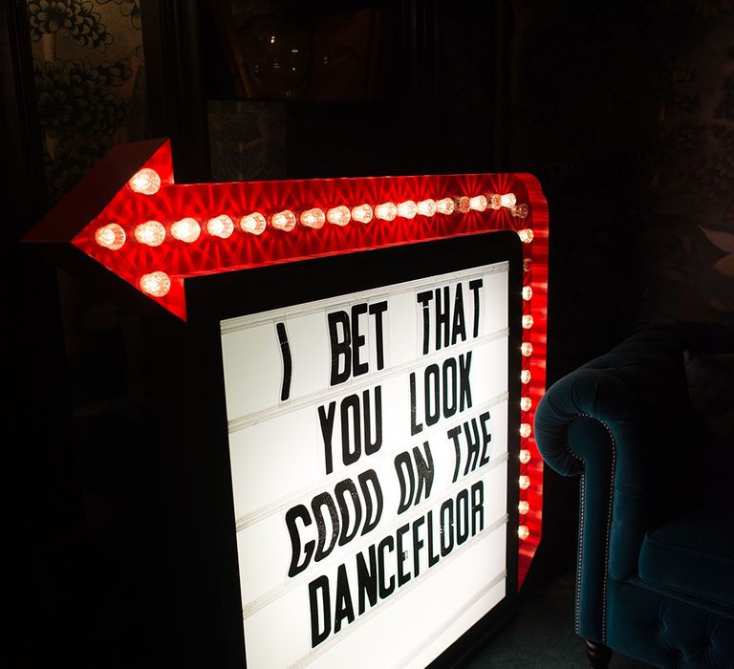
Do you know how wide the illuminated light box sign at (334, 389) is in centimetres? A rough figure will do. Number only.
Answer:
100
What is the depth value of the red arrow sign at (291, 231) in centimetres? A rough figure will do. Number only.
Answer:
173
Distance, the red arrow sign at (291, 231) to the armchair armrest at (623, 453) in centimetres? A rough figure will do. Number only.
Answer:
86
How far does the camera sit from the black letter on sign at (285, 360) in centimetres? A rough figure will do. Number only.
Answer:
173
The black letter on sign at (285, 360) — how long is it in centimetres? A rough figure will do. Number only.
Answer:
12
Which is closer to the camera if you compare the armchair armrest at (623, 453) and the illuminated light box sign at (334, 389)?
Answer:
illuminated light box sign
